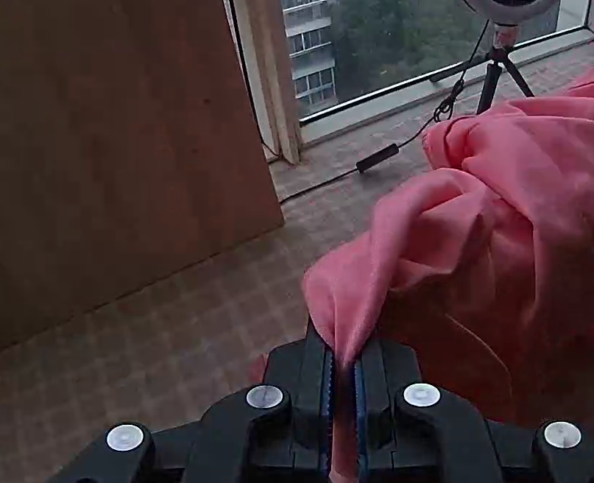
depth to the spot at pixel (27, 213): 18.0 in
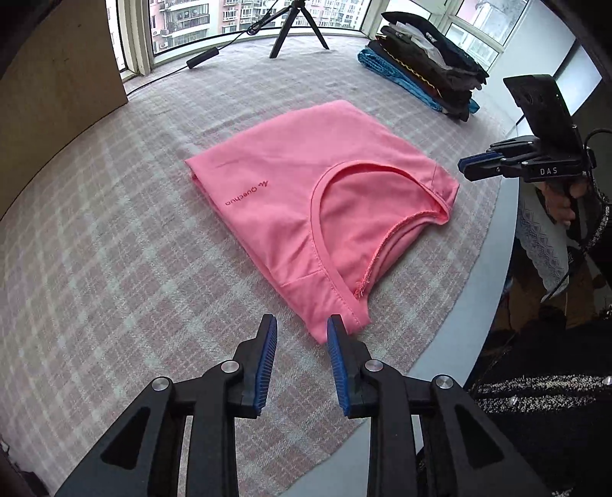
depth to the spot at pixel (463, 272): 8.6 in
